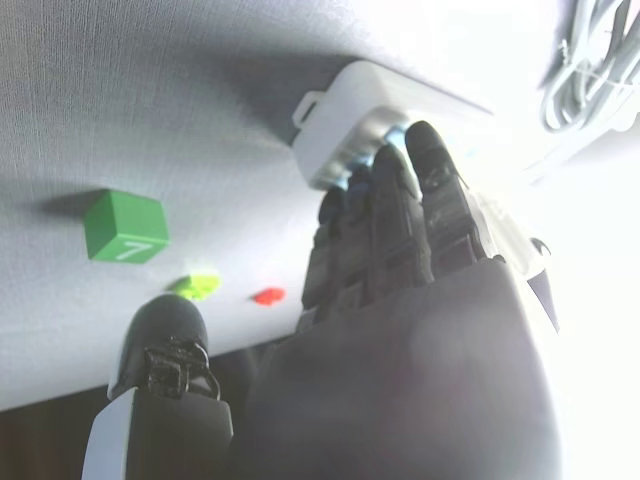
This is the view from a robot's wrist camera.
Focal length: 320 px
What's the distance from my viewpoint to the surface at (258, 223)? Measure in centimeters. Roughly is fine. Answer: 26 cm
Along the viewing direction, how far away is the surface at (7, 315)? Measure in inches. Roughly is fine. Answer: 9 in
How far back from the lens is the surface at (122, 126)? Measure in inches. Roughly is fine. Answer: 5 in
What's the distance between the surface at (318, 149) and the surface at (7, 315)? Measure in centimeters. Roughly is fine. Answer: 27 cm
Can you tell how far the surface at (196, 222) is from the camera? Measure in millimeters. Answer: 222 mm
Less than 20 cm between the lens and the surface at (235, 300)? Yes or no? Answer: no
